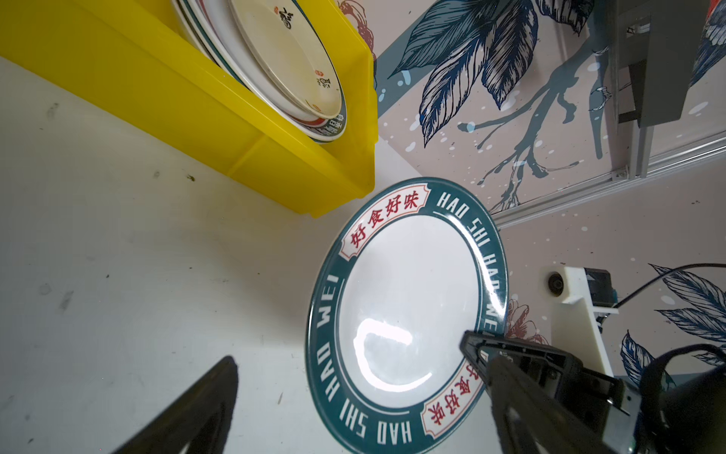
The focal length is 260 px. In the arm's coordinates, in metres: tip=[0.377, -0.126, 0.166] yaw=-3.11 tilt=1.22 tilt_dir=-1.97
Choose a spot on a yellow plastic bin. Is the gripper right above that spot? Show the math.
Yellow plastic bin: pixel (109, 49)
Spot straight below the gripper: (195, 383)
Offset right in the image ≈ -0.117 m
Offset up in the image ≈ 0.148 m
Image right, in the arm's axes = (cos(yaw), sin(yaw)) = (cos(-3.11), sin(-3.11)) = (-1.000, -0.032)
Image up, in the arm's axes = (-sin(yaw), cos(yaw)) = (0.032, -1.000)
Move = offset right · image right + offset up · image up = -0.117 · (-1.000, -0.032) + 0.148 · (0.032, -1.000) = (0.122, -0.144) m
Goal = tip + move = (0.377, -0.126) + (0.122, -0.144) = (0.499, -0.270) m
Length of the move = √(0.122² + (-0.144)²) = 0.189 m
Lined up (within 0.02 m)? 0.189 ≥ 0.02, so no
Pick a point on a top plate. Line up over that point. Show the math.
Top plate: pixel (412, 284)
Spot straight below the gripper: (195, 383)
Offset right in the image ≈ 0.083 m
Offset up in the image ≈ 0.055 m
Image right, in the arm's axes = (cos(yaw), sin(yaw)) = (cos(-3.11), sin(-3.11)) = (-1.000, -0.032)
Image up, in the arm's axes = (-sin(yaw), cos(yaw)) = (0.032, -1.000)
Move = offset right · image right + offset up · image up = 0.083 · (-1.000, -0.032) + 0.055 · (0.032, -1.000) = (-0.081, -0.058) m
Goal = tip + move = (0.377, -0.126) + (-0.081, -0.058) = (0.296, -0.184) m
Length of the move = √((-0.081)² + (-0.058)²) = 0.100 m
Already lined up (within 0.02 m)? 0.100 ≥ 0.02, so no
